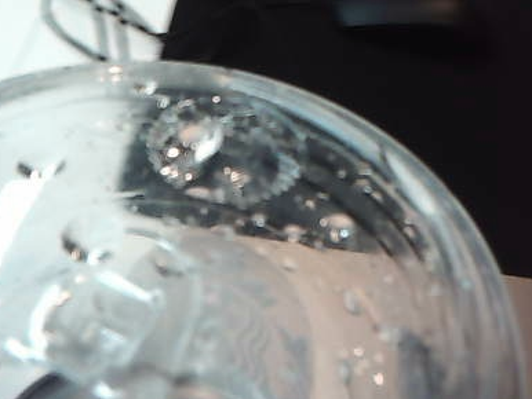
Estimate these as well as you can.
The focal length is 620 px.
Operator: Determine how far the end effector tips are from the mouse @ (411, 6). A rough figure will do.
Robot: 14 inches
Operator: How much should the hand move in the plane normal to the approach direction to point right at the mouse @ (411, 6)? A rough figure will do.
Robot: right: 5 inches / down: 2 inches
